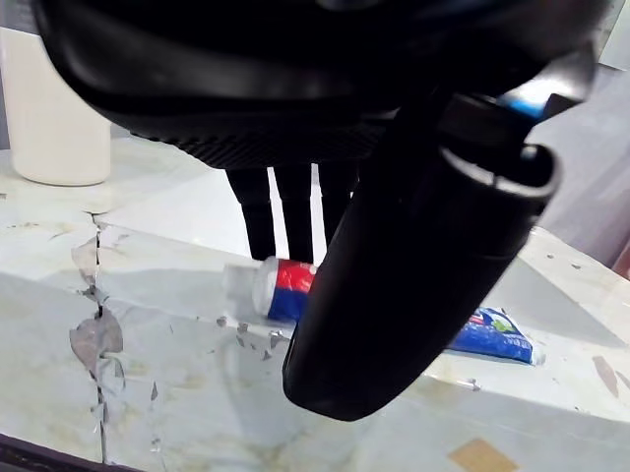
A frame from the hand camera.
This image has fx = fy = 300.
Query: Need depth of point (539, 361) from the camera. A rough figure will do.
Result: 20cm.
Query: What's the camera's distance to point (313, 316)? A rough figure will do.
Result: 7cm.
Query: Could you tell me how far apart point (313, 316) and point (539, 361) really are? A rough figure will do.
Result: 20cm.
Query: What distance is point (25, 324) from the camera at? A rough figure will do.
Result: 19cm.
